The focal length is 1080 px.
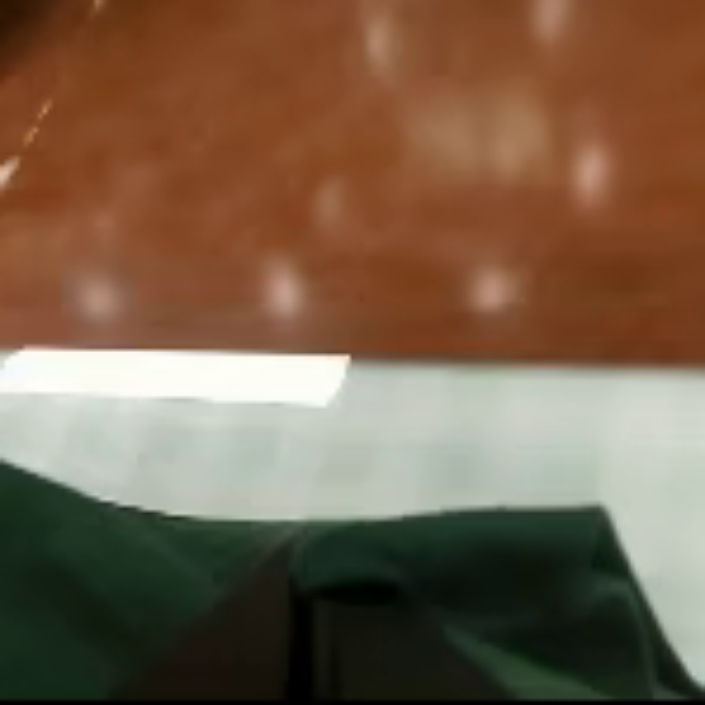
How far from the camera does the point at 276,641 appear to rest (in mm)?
150

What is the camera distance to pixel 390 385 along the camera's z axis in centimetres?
75.9

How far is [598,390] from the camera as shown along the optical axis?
704 millimetres

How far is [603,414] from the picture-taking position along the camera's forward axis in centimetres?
69.5

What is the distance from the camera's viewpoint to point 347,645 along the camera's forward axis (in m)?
0.152

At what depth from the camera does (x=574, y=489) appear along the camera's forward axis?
2.193 feet

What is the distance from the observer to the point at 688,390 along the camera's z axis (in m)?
0.679

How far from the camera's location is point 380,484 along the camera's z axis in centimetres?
71.3
